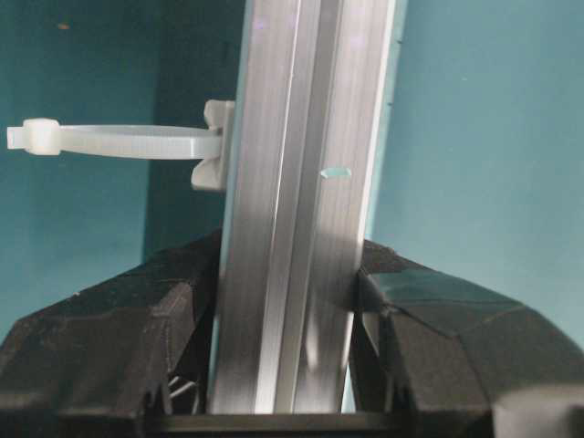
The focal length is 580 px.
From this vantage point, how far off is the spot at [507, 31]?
around 0.171 meters
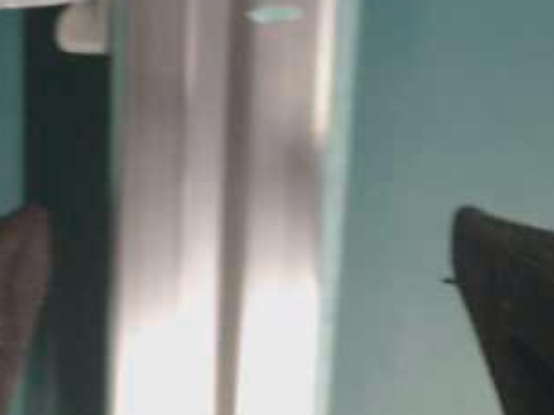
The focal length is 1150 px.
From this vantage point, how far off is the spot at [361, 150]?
around 0.218 meters
